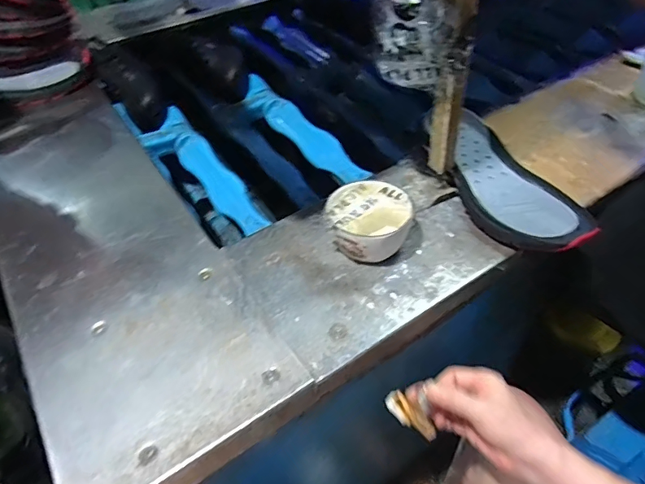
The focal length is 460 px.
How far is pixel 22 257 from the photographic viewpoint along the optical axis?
62.9cm

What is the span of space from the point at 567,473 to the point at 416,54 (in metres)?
0.44

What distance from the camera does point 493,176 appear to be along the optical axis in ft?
2.06

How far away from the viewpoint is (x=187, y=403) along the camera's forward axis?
467 mm

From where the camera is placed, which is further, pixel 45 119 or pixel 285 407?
pixel 45 119

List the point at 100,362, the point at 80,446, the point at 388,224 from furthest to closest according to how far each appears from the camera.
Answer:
the point at 388,224 → the point at 100,362 → the point at 80,446

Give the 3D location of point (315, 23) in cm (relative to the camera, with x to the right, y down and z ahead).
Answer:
(-1.5, -60.1, 127.3)

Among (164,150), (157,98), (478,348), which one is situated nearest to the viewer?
(164,150)

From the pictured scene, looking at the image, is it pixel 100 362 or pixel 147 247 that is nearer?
pixel 100 362

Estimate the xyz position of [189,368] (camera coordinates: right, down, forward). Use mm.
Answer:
(-139, 134, 497)

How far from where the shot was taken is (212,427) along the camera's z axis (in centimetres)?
44.3

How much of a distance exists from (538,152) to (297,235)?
0.40 metres

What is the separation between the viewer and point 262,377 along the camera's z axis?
476 millimetres

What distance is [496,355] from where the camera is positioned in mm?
1151

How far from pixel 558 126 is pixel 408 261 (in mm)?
382

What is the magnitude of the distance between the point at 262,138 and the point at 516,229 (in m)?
0.56

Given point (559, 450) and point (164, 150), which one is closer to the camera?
point (559, 450)

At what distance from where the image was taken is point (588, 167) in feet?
2.15

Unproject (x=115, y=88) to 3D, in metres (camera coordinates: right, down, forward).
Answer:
(-0.450, -0.337, 1.050)

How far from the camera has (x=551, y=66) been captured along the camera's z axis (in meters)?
1.11

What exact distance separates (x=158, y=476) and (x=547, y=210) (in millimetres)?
527

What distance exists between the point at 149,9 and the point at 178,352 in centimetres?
117.2

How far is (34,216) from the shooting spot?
2.269 feet
